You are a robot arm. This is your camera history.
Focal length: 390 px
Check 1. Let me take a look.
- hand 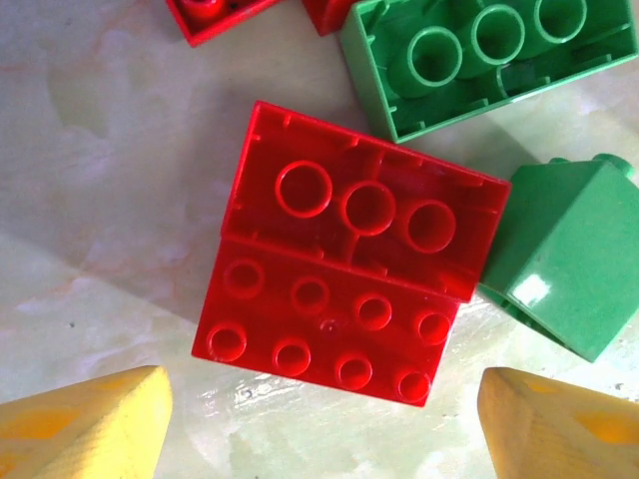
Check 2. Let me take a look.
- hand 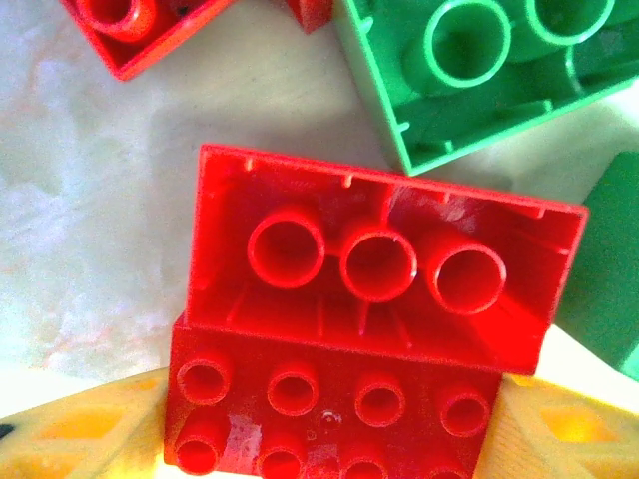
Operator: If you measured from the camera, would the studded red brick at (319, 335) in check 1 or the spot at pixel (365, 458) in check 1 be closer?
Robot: It's the studded red brick at (319, 335) in check 1.
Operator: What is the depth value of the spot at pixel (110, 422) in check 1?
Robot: 2.7 inches.
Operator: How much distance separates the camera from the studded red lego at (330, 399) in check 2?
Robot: That's 3.0 inches.
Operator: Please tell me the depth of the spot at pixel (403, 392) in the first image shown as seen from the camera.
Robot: The spot at pixel (403, 392) in the first image shown sits about 4.1 inches away.
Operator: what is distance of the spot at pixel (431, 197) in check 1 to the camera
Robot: The spot at pixel (431, 197) in check 1 sits about 3.9 inches away.
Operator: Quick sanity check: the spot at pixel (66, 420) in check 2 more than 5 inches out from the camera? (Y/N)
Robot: N
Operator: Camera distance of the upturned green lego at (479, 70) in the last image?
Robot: Roughly 2.5 inches from the viewpoint.
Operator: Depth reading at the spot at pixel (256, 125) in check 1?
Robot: Maybe 3.5 inches.
